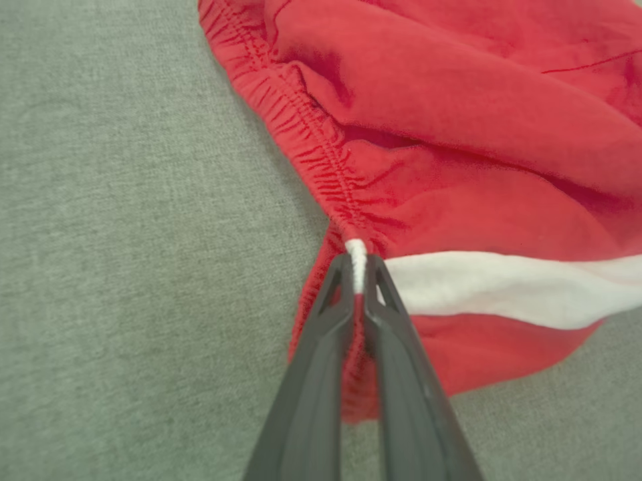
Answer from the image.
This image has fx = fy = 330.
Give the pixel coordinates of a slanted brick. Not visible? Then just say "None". None
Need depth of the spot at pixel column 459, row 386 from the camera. 10.5 centimeters
